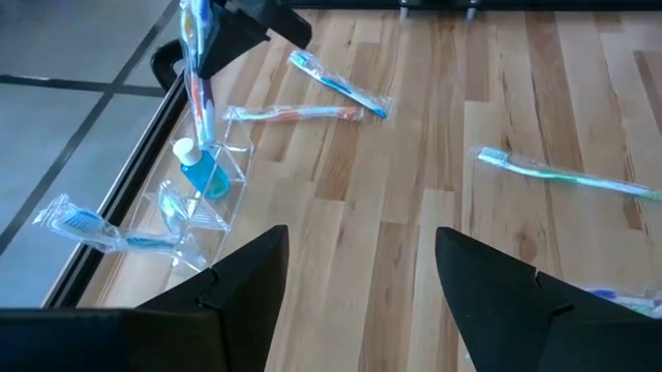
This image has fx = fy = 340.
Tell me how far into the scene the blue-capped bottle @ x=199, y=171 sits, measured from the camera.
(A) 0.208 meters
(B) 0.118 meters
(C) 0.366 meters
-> C
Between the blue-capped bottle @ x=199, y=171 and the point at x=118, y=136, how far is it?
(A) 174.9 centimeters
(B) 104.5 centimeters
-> A
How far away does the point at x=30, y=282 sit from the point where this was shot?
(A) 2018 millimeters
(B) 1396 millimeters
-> B
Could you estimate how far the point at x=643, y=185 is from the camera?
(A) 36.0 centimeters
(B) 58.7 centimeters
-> A
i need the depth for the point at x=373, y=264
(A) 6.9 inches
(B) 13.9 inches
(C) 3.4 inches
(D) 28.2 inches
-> B
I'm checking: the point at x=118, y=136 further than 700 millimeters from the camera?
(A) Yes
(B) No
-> A
